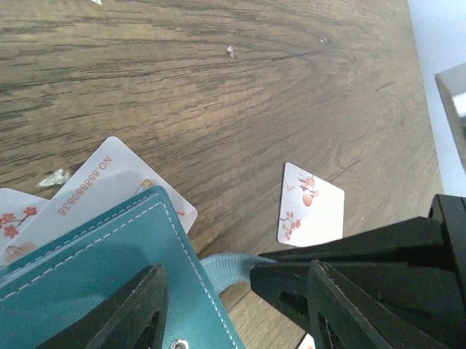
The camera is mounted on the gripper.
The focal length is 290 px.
sideways offset of the white card located at <311, 207> from fingertips: right 55 millimeters
the white card located at <311, 207> forward separation from the gripper tips along the gripper's pointing direction: 110 millimeters
the teal card holder located at <60, 281> distance from fingertips: 53 millimeters
